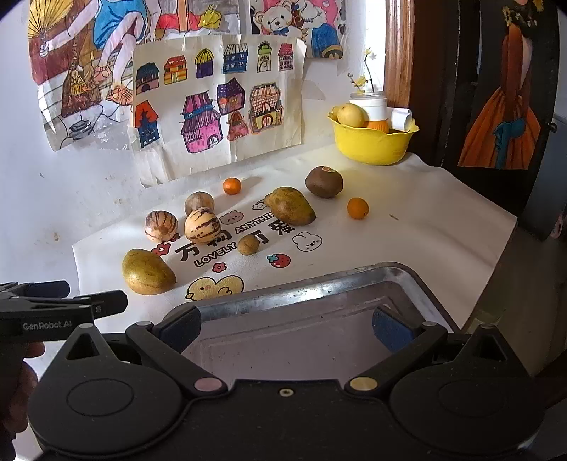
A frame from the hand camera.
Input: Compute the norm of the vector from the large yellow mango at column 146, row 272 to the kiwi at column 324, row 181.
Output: Approximately 0.309 m
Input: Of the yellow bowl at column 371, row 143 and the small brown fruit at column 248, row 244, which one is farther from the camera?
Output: The yellow bowl
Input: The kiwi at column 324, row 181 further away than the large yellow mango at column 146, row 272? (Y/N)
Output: Y
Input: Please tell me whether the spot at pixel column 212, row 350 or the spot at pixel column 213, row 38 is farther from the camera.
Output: The spot at pixel column 213, row 38
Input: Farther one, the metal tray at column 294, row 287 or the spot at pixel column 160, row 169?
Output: The spot at pixel column 160, row 169
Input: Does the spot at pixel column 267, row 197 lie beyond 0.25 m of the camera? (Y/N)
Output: Y
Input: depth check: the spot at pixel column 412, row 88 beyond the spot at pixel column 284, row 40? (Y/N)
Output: Y
